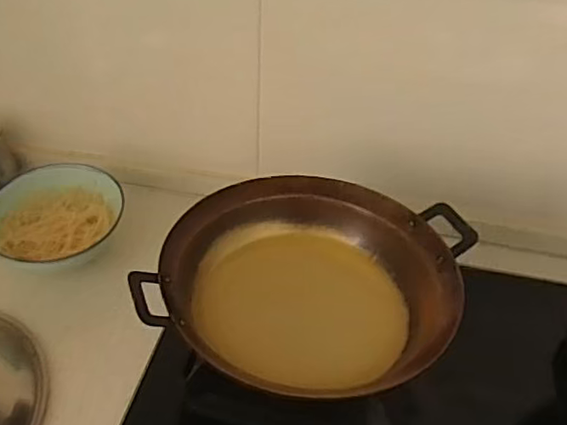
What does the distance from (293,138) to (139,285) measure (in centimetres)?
38.5

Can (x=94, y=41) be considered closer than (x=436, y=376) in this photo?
No

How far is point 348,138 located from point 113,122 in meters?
0.469

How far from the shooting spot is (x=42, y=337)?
735 millimetres

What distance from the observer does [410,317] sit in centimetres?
66.6

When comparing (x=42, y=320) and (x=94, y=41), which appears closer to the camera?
(x=42, y=320)

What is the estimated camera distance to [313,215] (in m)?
0.723

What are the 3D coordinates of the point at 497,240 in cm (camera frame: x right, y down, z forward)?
(30.1, 3.9, 89.7)

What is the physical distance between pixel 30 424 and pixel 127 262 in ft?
0.781

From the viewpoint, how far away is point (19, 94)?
3.678 feet

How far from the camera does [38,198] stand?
0.851 metres

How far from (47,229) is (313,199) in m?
0.387

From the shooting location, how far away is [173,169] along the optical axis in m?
0.911

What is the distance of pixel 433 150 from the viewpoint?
0.894m

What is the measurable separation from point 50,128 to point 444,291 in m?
0.711

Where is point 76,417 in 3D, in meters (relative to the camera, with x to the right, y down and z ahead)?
(-0.237, 0.233, 0.651)

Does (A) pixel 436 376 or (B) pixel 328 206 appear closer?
(B) pixel 328 206

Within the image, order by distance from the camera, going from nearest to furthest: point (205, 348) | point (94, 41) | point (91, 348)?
point (205, 348) < point (91, 348) < point (94, 41)

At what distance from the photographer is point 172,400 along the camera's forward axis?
755mm

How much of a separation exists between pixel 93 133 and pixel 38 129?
109mm

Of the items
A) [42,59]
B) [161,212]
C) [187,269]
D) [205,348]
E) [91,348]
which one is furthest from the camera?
[42,59]

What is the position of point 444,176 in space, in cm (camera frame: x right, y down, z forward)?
(22.9, -5.4, 89.8)

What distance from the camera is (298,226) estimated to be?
714 millimetres
